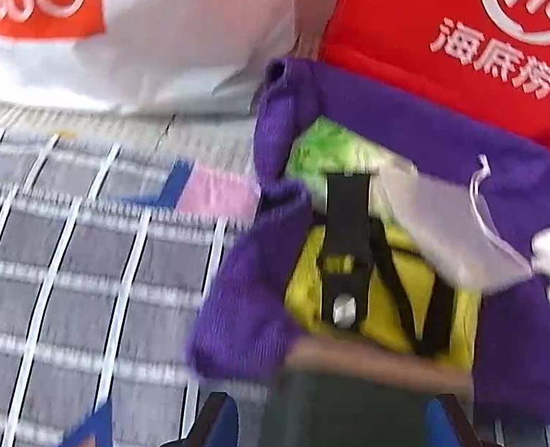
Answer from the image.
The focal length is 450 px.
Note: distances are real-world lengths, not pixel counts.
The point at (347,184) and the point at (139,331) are 130 mm apart.
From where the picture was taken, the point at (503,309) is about 244 mm away.
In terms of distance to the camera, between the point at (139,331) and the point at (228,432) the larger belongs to the point at (139,331).
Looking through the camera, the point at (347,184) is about 235 mm away.
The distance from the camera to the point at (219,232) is 244 mm.
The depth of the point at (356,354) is 156 mm.
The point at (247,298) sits 173 mm from the camera.
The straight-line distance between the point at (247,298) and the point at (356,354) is 48 mm.
